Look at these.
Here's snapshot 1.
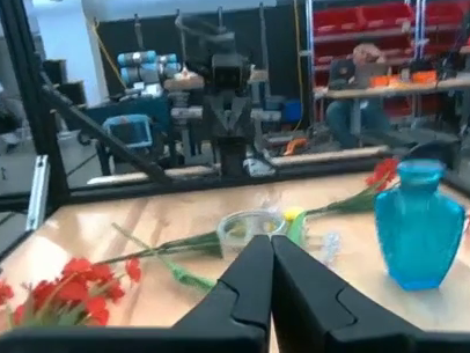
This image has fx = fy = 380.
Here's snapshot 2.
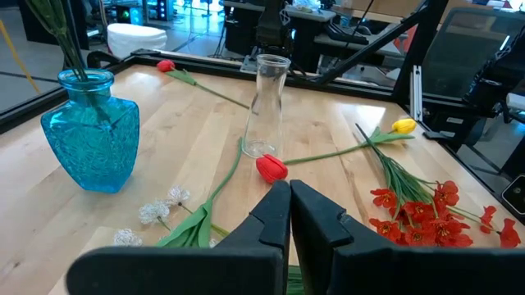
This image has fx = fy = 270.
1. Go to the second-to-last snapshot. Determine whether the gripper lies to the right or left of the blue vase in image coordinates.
left
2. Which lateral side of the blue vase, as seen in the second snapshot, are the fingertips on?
right
